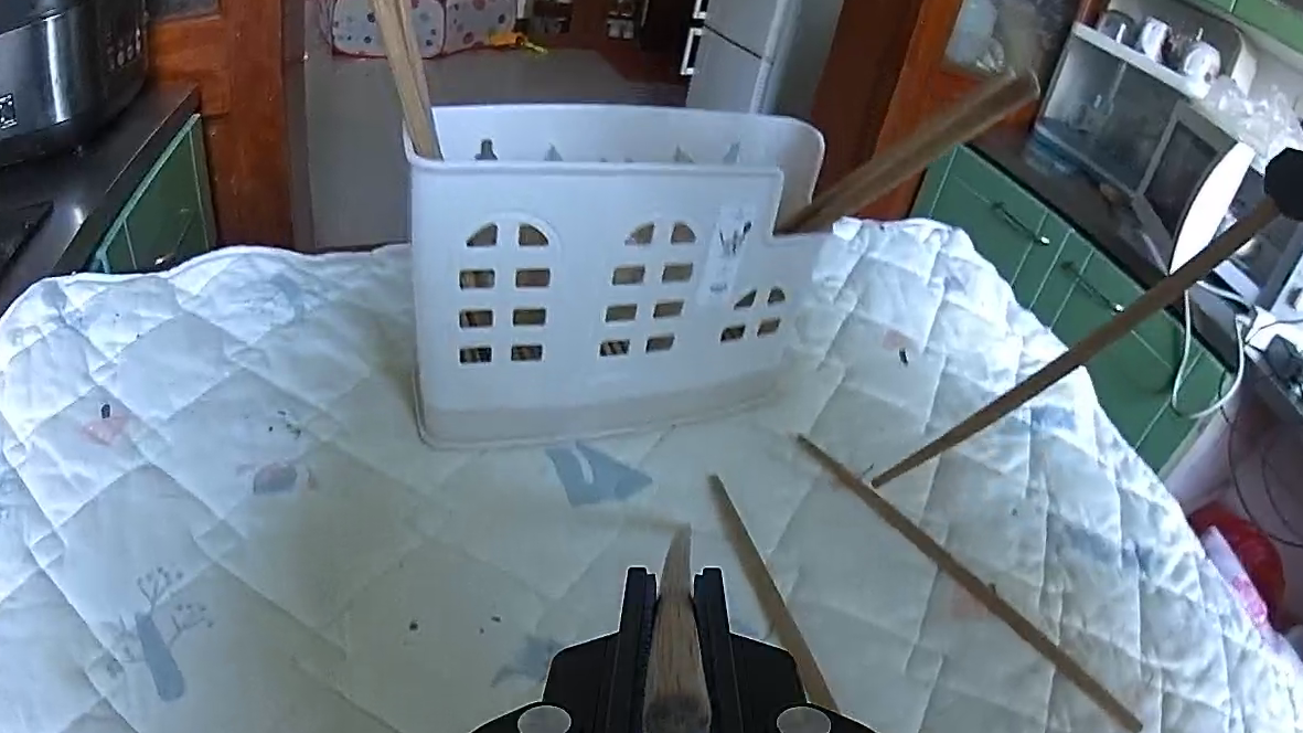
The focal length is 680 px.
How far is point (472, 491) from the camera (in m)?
0.295
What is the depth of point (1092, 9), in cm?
111.9
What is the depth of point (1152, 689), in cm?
27.3
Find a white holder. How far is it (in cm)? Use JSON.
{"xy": [605, 278], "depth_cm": 27.4}
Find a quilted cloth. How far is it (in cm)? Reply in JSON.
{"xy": [174, 477], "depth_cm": 25.7}
